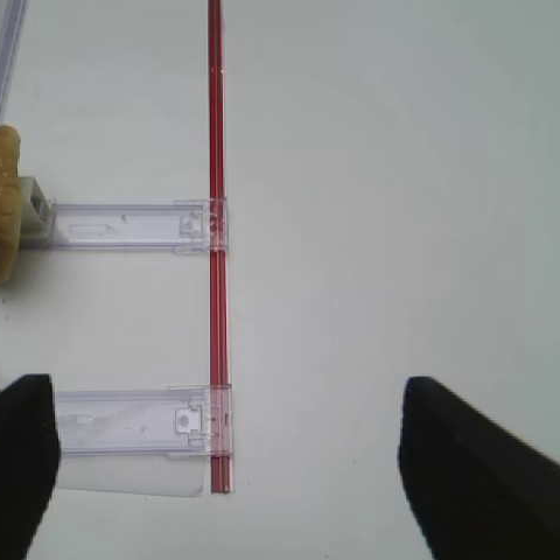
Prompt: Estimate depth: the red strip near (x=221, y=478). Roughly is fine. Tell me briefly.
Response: 31 cm.

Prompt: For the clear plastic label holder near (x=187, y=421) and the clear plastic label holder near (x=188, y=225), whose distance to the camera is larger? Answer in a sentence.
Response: That's the clear plastic label holder near (x=188, y=225).

